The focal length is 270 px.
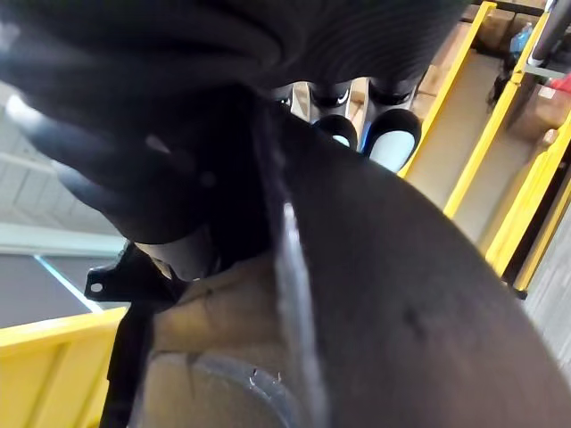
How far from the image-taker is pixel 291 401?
0.063 meters

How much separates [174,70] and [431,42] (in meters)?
0.053

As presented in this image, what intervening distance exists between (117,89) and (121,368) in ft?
0.477

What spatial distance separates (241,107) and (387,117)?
0.231 ft

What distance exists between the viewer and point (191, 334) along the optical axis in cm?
7.1

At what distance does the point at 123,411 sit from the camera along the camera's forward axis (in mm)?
131

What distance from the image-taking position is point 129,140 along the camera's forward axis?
0.134 ft

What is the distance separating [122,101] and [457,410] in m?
0.061

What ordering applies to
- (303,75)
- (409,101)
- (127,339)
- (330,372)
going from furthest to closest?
(127,339) → (409,101) → (303,75) → (330,372)

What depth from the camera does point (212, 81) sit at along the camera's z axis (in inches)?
1.63

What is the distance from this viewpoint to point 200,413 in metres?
0.067

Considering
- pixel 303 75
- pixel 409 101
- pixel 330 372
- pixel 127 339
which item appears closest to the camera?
pixel 330 372

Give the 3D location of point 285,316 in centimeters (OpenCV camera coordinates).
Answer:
(0.1, 1.6, 4.5)

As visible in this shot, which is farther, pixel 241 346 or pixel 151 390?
pixel 151 390

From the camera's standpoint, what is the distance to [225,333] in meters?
0.067

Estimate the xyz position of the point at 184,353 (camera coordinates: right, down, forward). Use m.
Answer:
(-0.025, 0.034, 0.071)

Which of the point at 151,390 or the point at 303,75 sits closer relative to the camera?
the point at 303,75

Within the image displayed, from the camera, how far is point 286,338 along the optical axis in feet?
0.153

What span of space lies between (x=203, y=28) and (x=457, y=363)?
0.057 m

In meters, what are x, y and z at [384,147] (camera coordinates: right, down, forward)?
(0.042, -0.030, 0.105)

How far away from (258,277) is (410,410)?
3.6 cm

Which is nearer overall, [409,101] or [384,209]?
[384,209]

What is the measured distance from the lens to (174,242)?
0.199 ft
